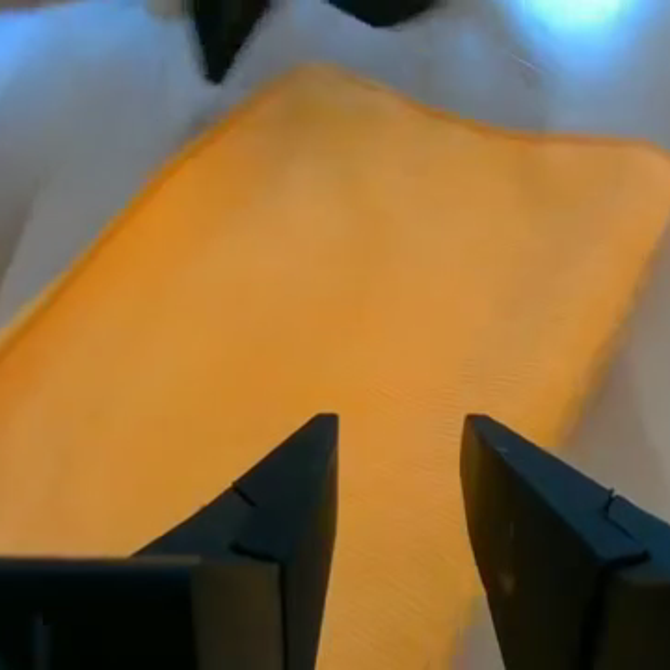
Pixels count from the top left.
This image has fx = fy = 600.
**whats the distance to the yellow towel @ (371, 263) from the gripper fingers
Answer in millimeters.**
133 mm, roughly.

